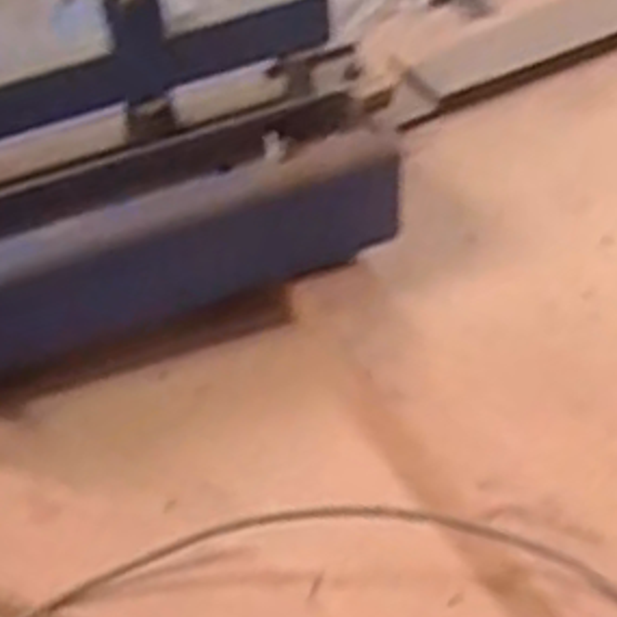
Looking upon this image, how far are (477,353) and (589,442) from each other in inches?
3.67

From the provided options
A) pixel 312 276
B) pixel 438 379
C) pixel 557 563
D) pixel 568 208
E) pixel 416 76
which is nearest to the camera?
pixel 557 563

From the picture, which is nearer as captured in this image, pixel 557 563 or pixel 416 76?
pixel 557 563

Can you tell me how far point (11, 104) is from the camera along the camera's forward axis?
727 mm

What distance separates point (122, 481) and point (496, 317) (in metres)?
0.28

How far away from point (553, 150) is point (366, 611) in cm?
50.0

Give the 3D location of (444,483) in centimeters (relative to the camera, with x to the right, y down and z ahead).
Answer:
(8.4, 10.8, 74.5)

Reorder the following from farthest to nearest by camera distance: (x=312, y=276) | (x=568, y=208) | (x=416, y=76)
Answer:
1. (x=416, y=76)
2. (x=568, y=208)
3. (x=312, y=276)

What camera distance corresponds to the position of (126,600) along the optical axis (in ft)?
2.12

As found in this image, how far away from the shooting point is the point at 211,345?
86.8 cm

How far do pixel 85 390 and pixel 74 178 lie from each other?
15.3 cm

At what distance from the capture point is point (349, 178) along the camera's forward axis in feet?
2.65

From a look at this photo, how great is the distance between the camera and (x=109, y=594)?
0.65 meters

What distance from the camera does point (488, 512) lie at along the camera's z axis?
732mm

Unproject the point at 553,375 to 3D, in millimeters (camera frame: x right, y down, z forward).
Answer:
(165, 45, 821)

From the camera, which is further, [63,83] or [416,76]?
[416,76]

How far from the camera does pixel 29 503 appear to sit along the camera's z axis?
0.70 m

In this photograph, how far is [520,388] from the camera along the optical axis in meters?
0.80

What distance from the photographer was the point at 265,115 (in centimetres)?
78.7

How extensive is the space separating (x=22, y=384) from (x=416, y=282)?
298mm

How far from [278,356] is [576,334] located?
0.691ft

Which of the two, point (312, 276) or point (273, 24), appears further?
point (312, 276)

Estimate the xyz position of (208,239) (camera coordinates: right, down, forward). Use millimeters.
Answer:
(-67, -46, 808)
